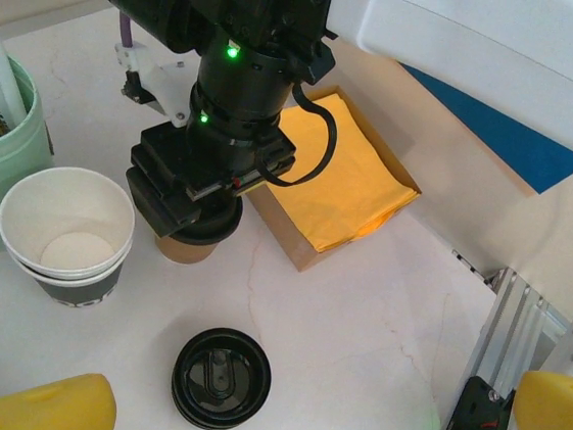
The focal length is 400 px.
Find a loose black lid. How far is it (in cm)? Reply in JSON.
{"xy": [221, 377], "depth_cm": 38.2}
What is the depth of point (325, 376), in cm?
45.4
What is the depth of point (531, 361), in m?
0.583
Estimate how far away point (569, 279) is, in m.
0.607
